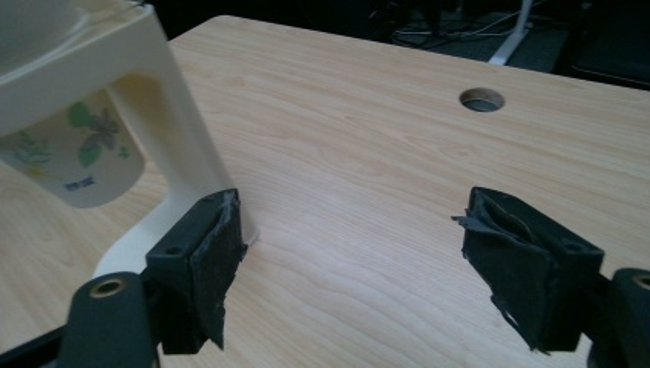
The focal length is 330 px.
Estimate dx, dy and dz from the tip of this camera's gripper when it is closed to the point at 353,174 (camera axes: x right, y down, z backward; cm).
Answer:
(2.0, -1.6, -21.9)

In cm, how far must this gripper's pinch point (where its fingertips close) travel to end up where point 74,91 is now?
13.0

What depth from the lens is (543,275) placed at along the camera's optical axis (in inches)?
2.69

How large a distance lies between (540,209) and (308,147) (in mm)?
225

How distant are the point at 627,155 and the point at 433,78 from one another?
216mm

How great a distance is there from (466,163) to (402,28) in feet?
6.34

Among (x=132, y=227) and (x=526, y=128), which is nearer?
(x=132, y=227)

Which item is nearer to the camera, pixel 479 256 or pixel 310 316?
pixel 479 256

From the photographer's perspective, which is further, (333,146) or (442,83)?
(442,83)

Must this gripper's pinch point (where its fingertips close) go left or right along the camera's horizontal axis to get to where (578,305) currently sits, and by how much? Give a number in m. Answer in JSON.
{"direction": "right", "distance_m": 0.043}

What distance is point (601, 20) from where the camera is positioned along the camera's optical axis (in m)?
0.92

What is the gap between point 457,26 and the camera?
1.92 meters

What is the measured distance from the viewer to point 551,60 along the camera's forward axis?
1588 millimetres

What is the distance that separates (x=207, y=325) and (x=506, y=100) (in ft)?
1.33

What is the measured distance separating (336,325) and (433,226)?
11.4 centimetres

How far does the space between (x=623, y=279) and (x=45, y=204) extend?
0.46 metres

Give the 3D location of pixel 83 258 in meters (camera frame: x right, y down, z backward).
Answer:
(-0.219, 0.068, -0.300)

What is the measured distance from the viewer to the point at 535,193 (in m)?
0.29

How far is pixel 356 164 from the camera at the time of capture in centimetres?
33.9

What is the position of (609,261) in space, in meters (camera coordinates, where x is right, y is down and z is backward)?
(0.207, 0.057, -0.241)

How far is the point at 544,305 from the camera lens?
69 millimetres

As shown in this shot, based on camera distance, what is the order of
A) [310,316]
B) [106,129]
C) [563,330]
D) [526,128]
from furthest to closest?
[526,128], [310,316], [106,129], [563,330]

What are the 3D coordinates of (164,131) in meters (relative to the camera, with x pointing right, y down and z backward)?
(-0.105, -0.035, -0.218)

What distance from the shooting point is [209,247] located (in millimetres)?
75

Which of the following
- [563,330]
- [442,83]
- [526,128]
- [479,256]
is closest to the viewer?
[563,330]

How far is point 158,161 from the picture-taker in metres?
0.28

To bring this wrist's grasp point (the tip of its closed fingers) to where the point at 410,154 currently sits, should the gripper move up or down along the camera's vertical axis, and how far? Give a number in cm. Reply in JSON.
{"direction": "up", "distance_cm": 3.7}
